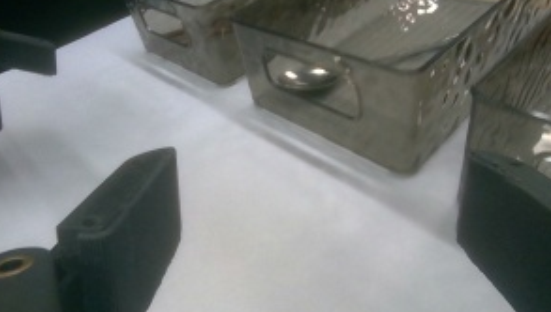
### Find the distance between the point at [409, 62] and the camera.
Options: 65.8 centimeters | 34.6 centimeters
34.6 centimeters

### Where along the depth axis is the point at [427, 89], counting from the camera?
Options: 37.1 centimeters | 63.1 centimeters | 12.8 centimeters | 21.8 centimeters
21.8 centimeters

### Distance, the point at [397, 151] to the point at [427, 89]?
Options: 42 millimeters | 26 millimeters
42 millimeters

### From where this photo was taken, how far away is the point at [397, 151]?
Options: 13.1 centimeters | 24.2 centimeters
24.2 centimeters

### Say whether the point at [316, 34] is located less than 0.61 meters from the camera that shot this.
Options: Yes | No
Yes

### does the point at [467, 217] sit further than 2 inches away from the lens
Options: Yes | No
Yes

